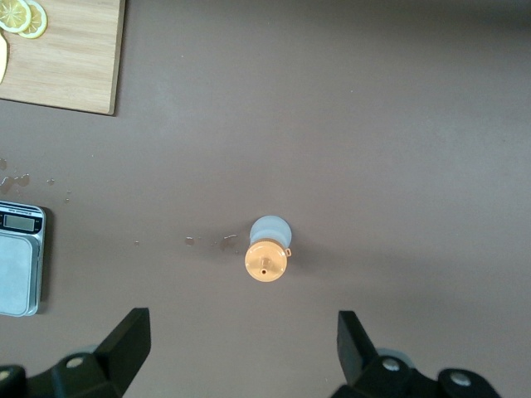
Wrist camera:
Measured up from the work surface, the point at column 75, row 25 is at 16 millimeters.
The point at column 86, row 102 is 16 millimeters above the work surface.
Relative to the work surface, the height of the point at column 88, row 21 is 16 millimeters.
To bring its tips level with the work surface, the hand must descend 393 millimeters.
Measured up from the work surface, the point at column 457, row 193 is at 0 millimeters.
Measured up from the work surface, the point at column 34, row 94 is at 16 millimeters.
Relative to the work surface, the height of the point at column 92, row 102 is 16 millimeters.
